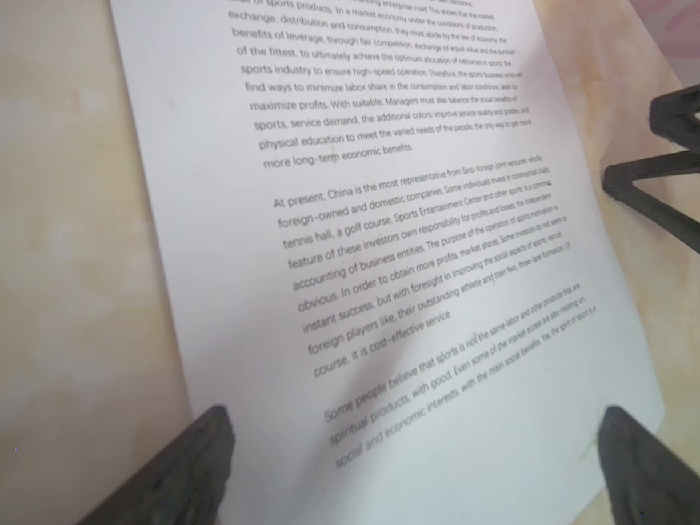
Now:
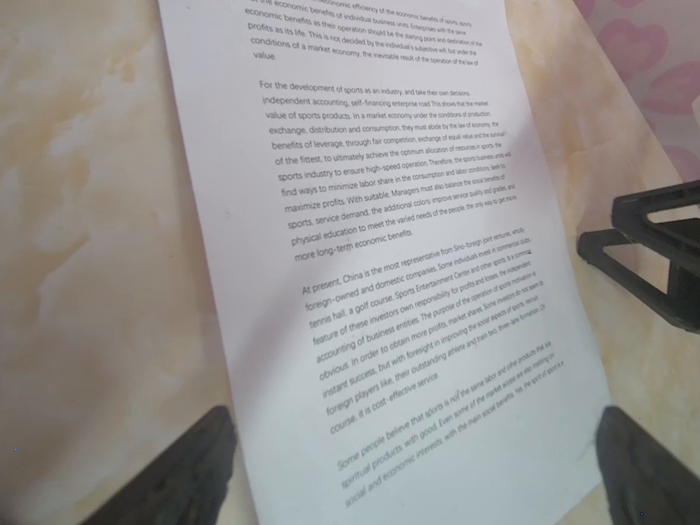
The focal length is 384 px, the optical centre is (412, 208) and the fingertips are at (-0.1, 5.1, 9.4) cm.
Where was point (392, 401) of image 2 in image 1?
[395, 342]
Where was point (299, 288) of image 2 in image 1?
[270, 200]
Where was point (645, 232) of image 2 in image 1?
[693, 132]
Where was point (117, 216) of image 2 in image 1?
[21, 90]
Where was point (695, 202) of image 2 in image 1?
out of view
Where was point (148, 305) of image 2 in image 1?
[65, 204]
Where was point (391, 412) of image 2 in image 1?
[394, 355]
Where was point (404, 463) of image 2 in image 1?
[412, 417]
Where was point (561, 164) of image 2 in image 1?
[579, 92]
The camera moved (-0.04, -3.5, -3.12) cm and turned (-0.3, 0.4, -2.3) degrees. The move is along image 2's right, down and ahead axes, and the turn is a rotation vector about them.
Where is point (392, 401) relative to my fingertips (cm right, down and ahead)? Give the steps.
Match in image 1: (395, 342)
Lens distortion: small, but non-square pixels can throw off triangulation
Depth ≈ 16.5 cm
Right of the camera ≈ -0.8 cm
Down from the camera ≈ 7.7 cm
From the fingertips = (right, down, depth) − fingertips = (-0.8, 7.7, 16.5) − (-0.1, 5.1, 9.4) = (-0.7, 2.6, 7.1) cm
Between the fingers? no
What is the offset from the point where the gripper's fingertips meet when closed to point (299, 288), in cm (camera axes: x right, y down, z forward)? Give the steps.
Match in image 1: (270, 200)
Lens distortion: small
Corrected for the turn = (270, 200) rotated by (0.3, -0.4, 2.3) degrees = (267, 192)
Disparity in y = 192 − 288 = -96 px
Pixels from centre = 192 − 208 = -16 px
Depth = (focal length × move down − pixels from centre × move ahead) ÷ disparity = (384 × (-3.5) − (-16) × (-3.12)) ÷ (-96) = (-1344 − 49.92) ÷ (-96) = -1393.92 ÷ (-96) = 14.5 cm
Right of the camera ≈ -4.2 cm
Down from the camera ≈ 2.8 cm
From the fingertips = (right, down, depth) − fingertips = (-4.2, 2.8, 14.5) − (-0.1, 5.1, 9.4) = (-4.1, -2.3, 5.1) cm
Between the fingers? no
